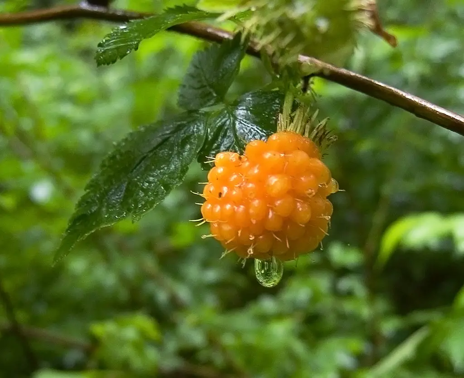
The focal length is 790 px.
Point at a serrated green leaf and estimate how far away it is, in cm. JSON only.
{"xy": [137, 176], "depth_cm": 12.5}
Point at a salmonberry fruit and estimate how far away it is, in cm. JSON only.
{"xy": [270, 197], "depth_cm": 11.0}
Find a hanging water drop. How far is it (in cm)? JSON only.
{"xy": [268, 271], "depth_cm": 12.2}
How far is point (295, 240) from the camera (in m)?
0.112
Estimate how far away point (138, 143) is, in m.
0.129
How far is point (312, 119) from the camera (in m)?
0.117
